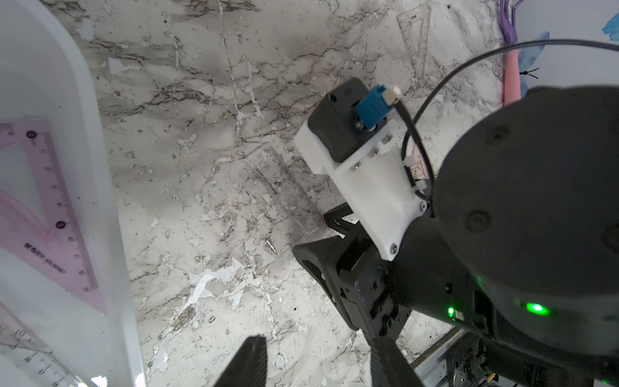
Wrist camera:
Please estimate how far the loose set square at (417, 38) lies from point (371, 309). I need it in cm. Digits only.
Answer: 34.7
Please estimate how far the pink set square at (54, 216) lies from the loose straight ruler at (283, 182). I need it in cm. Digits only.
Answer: 15.5
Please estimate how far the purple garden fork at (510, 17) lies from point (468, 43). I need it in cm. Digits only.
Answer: 18.3
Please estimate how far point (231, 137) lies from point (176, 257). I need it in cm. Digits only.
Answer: 9.6
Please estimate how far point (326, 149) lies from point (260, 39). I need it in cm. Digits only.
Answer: 15.4
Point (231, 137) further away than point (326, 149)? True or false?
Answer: true
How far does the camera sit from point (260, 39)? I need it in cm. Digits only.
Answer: 24.3
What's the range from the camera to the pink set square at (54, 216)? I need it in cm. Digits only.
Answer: 16.8
